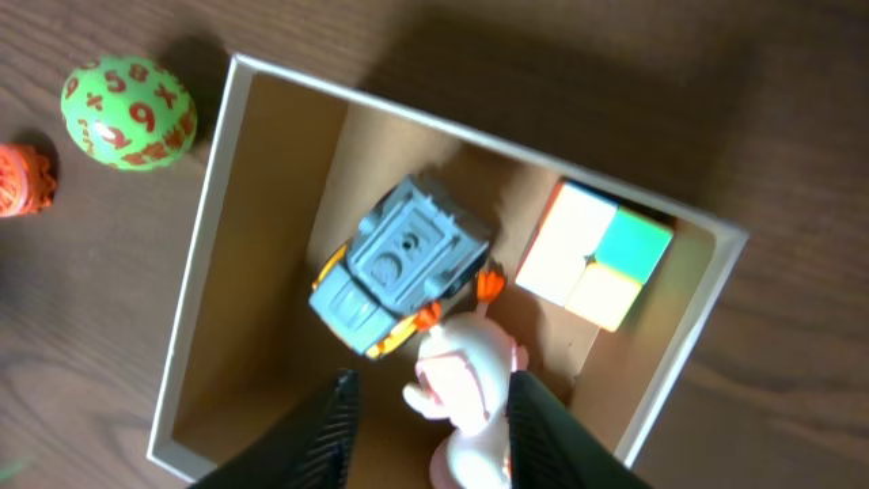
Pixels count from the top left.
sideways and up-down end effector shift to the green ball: 0.161 m left, then 0.039 m up.
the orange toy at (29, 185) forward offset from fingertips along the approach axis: 0.221 m.
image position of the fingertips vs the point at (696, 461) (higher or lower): Higher.
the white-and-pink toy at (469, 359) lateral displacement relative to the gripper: 0.019 m right.
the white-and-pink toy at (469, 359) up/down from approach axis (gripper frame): 0.072 m down.
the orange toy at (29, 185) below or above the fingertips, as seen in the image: Above.
